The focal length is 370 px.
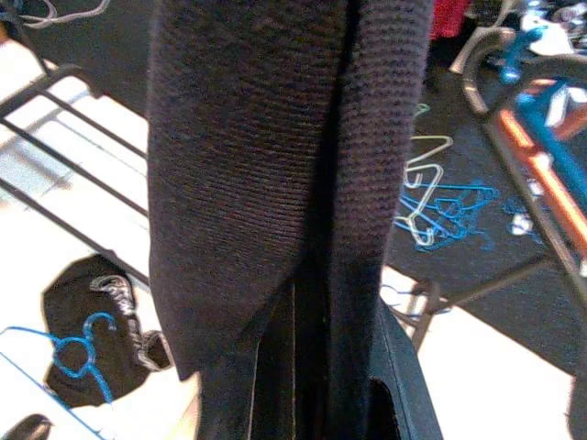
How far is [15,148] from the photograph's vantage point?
89.3 cm

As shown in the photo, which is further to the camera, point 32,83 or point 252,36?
point 32,83

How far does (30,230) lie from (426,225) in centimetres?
94.5

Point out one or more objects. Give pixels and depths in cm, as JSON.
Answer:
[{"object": "garment", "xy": [276, 138], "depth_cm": 6.9}]

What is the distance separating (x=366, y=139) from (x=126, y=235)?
88.3cm

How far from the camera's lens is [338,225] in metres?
0.062

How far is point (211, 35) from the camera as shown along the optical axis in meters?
0.063

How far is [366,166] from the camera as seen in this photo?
0.059 meters

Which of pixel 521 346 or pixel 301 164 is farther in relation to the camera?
pixel 521 346

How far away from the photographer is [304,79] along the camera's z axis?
6.2 cm

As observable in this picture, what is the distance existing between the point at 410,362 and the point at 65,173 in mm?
1005

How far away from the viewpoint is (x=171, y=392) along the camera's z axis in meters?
0.723

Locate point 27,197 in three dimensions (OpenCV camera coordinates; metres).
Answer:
(-0.576, -0.040, 0.801)

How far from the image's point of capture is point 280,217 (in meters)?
0.081

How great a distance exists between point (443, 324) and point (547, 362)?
0.260 meters

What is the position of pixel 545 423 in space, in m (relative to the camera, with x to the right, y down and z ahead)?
(0.553, 0.455, 0.816)

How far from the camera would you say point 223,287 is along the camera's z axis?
0.107 meters
